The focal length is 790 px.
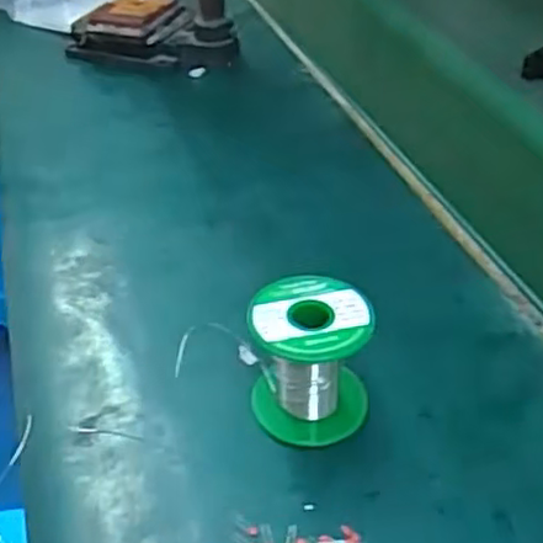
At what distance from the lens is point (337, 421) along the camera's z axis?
1.552 feet

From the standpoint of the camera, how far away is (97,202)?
0.67m

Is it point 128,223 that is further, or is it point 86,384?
point 128,223

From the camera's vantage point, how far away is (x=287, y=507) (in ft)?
1.41

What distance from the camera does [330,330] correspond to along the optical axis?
0.44 meters

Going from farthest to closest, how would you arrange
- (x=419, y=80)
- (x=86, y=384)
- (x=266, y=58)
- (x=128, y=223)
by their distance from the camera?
(x=419, y=80) → (x=266, y=58) → (x=128, y=223) → (x=86, y=384)

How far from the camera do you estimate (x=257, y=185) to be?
2.228 ft

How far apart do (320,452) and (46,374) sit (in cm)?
18.9

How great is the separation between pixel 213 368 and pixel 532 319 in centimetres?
21.6

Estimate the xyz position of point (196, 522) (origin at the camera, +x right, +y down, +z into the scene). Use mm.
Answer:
(-40, 134, 423)

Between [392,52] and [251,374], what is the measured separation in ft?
2.77

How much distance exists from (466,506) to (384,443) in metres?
0.06

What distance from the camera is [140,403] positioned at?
1.614 feet

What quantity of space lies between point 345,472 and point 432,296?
0.17 m

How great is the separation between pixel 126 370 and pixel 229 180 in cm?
23.0

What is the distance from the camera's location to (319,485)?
1.447ft

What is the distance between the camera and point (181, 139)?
0.74 m

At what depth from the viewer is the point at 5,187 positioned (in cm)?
69.7

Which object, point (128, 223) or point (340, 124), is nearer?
point (128, 223)

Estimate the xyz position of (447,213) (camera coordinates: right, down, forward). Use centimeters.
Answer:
(14.5, -4.8, 65.7)

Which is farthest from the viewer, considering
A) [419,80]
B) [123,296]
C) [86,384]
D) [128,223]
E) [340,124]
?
[419,80]

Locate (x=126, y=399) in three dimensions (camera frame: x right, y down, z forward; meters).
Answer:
(-0.091, 0.080, 0.494)

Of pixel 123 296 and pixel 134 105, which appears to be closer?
pixel 123 296
